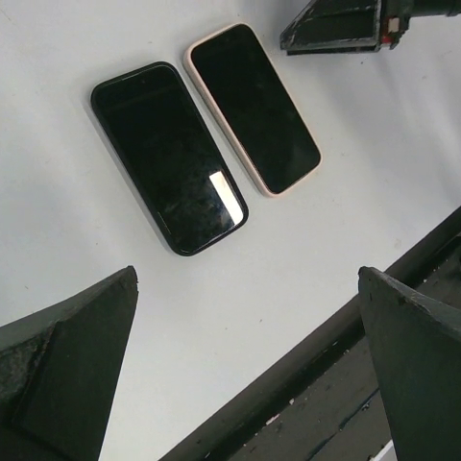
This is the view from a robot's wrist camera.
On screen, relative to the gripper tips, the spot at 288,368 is lower.
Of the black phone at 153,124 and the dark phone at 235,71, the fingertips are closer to the black phone.
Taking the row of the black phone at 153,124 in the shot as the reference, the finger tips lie below it.
